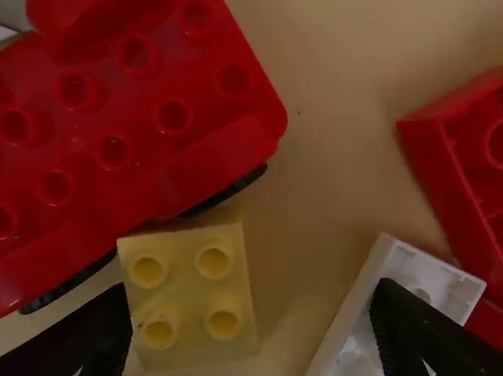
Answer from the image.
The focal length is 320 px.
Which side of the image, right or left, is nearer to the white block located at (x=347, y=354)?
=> Right.
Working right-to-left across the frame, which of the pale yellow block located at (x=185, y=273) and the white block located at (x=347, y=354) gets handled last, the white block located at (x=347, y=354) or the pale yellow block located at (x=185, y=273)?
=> The pale yellow block.
